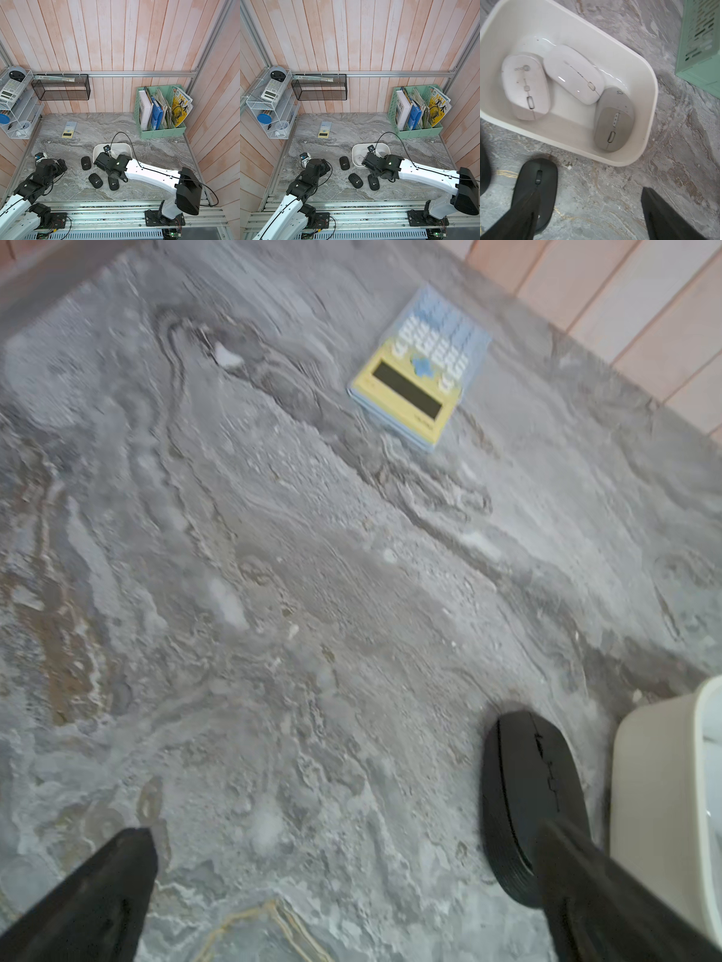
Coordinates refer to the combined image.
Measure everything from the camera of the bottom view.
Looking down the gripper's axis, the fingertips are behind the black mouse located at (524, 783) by 10 cm.
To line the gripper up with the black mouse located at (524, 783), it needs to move 10 cm right.
